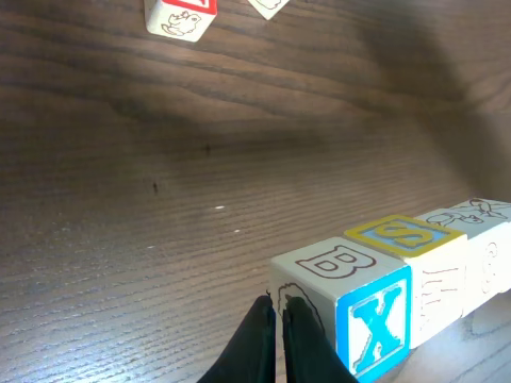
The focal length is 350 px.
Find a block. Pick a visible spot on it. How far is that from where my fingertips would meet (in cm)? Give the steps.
Where the fingertips would meet: pixel (277, 314), depth ~ 9.5 cm
Block: pixel (350, 281), depth ~ 8.8 cm
Ahead = object depth - fingertip depth = 8.8 - 9.5 = -0.7 cm
Right of the fingertips ~ 1.9 cm
Down from the fingertips ~ -1.1 cm
Distance = sqrt(ahead**2 + right**2 + down**2) = sqrt((-0.7)**2 + 1.9**2 + (-1.1)**2) = 2.3 cm
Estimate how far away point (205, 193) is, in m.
0.200
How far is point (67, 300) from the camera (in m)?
0.157
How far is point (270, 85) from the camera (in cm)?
23.4
